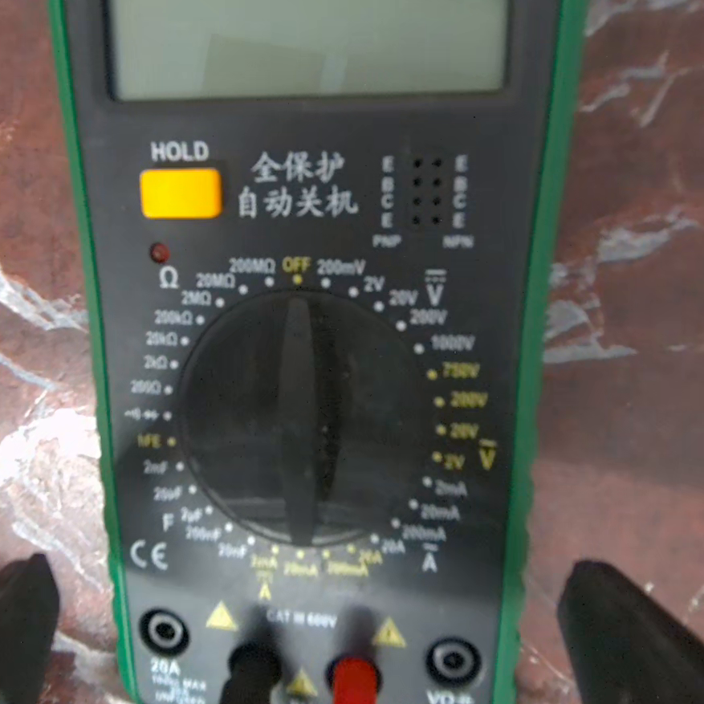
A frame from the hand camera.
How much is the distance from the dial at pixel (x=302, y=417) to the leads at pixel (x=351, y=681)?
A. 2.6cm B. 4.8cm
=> B.
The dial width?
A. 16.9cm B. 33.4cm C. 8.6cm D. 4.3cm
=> D.
